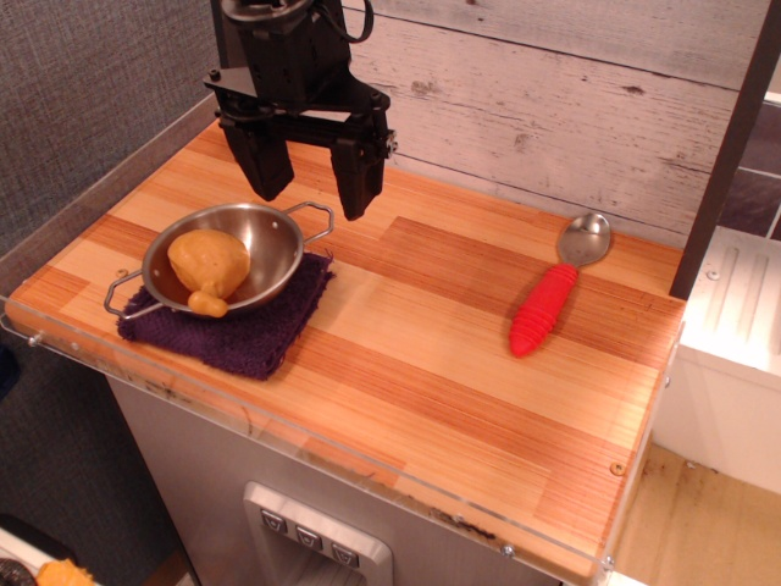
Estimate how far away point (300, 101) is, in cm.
34.0
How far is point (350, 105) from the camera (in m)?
0.334
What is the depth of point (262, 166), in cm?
39.1
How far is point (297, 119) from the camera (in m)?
0.367
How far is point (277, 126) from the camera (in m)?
0.368
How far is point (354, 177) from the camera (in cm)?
35.4
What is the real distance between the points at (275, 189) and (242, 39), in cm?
9.5
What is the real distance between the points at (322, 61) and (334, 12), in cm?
2.3
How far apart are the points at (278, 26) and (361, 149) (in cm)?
6.5
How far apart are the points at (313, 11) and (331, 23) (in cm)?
1.7
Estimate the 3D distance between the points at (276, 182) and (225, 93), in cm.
5.5
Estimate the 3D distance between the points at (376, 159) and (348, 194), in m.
0.022
